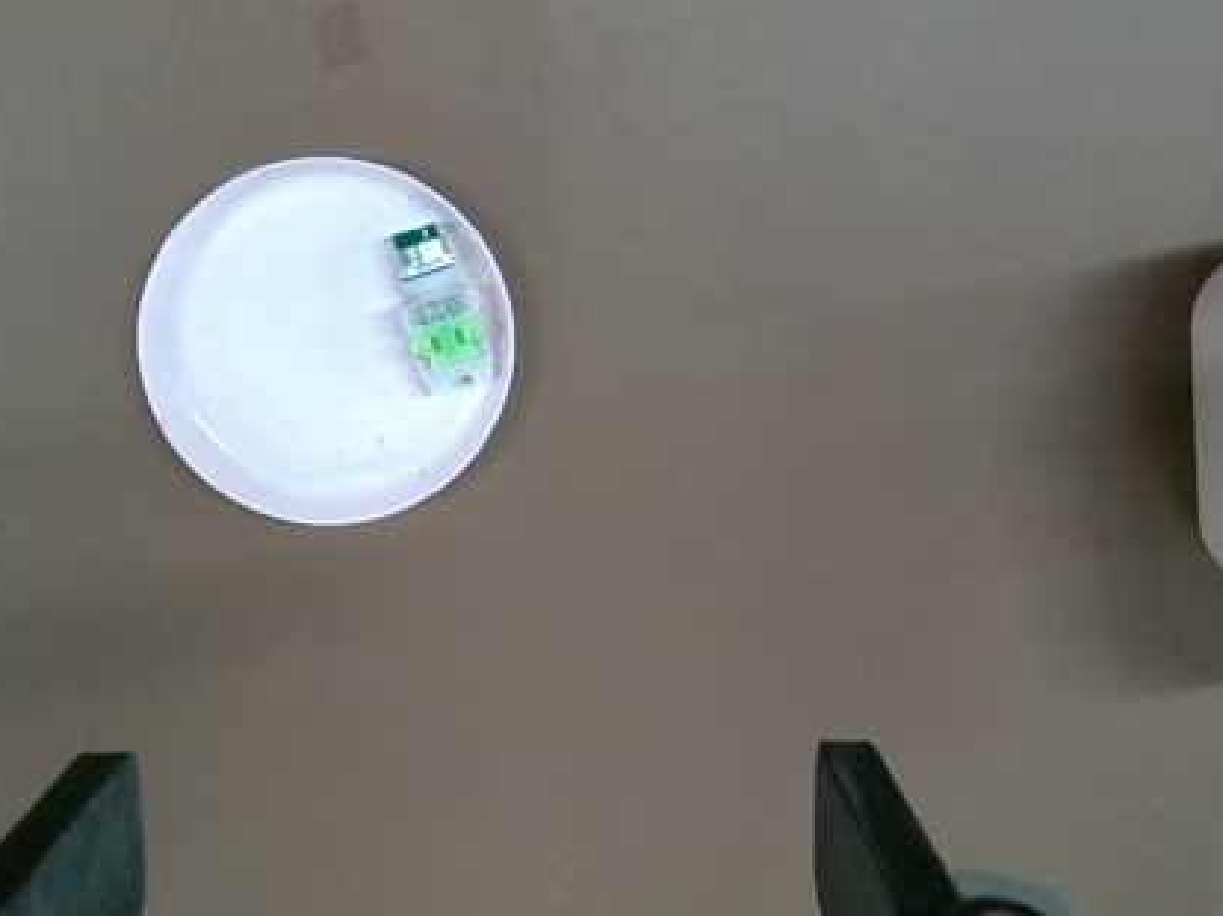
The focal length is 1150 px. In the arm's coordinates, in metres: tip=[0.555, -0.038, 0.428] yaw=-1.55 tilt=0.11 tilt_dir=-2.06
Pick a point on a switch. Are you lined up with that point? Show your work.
Switch: pixel (438, 314)
Going straight down, the gripper lands at: (457, 348)
Offset right in the image ≈ -0.009 m
Offset up in the image ≈ 0.018 m
Image right, in the arm's axes = (cos(yaw), sin(yaw)) = (cos(-1.55), sin(-1.55)) = (0.021, -1.000)
Image up, in the arm's axes = (-sin(yaw), cos(yaw)) = (1.000, 0.021)
Move = offset right · image right + offset up · image up = -0.009 · (0.021, -1.000) + 0.018 · (1.000, 0.021) = (0.018, 0.009) m
Target = tip + move = (0.555, -0.038) + (0.018, 0.009) = (0.573, -0.029) m
Distance to move = √(0.018² + 0.009²) = 0.02012 m
Lined up (within 0.02 m)? 0.02012 ≥ 0.02, so no
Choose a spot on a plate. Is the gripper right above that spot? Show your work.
Plate: pixel (270, 370)
Going straight down, the gripper lands at: (457, 348)
Offset right in the image ≈ -0.095 m
Offset up in the image ≈ -0.011 m
Image right, in the arm's axes = (cos(yaw), sin(yaw)) = (cos(-1.55), sin(-1.55)) = (0.021, -1.000)
Image up, in the arm's axes = (-sin(yaw), cos(yaw)) = (1.000, 0.021)
Move = offset right · image right + offset up · image up = -0.095 · (0.021, -1.000) + (-0.011) · (1.000, 0.021) = (-0.013, 0.095) m
Target = tip + move = (0.555, -0.038) + (-0.013, 0.095) = (0.542, 0.057) m
Distance to move = √((-0.013)² + 0.095²) = 0.096 m
Lined up (within 0.02 m)? 0.096 ≥ 0.02, so no
